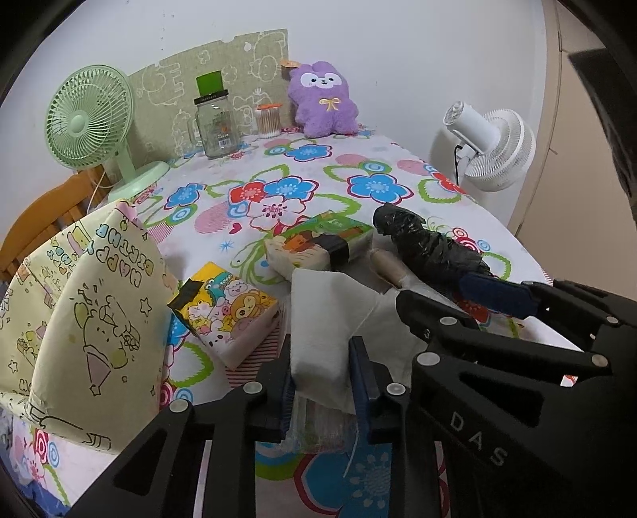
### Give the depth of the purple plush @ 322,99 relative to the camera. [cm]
~40.7 centimeters

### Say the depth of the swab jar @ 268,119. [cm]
~45.0 centimeters

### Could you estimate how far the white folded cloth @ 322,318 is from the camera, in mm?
~113 millimeters

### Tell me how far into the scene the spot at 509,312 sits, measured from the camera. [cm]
~10.9 centimeters

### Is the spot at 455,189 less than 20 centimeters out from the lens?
no

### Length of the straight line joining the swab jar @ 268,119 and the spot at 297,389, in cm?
~54.5 centimeters

